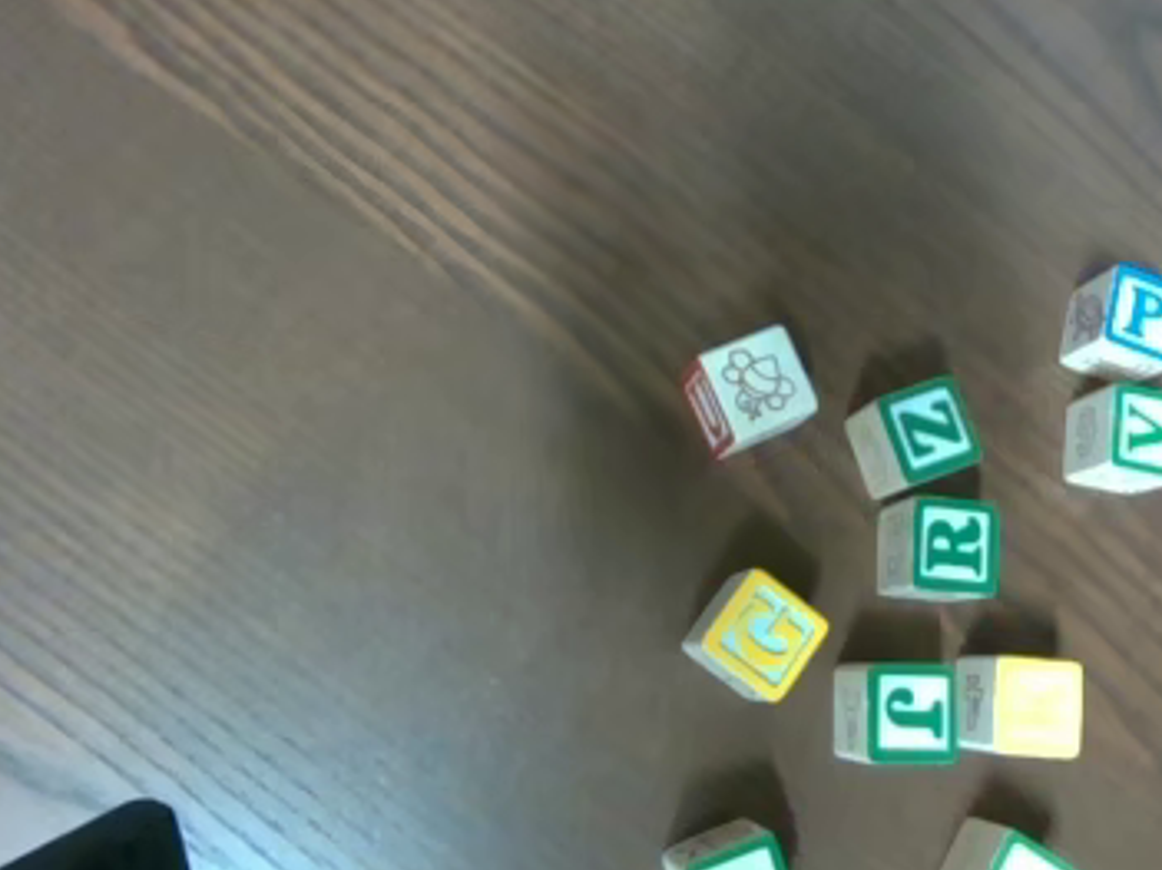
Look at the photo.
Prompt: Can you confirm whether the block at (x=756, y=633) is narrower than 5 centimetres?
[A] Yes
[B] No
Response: A

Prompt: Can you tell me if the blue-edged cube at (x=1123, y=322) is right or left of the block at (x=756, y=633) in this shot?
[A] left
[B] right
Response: B

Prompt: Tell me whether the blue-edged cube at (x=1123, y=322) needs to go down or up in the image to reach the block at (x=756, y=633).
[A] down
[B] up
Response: A

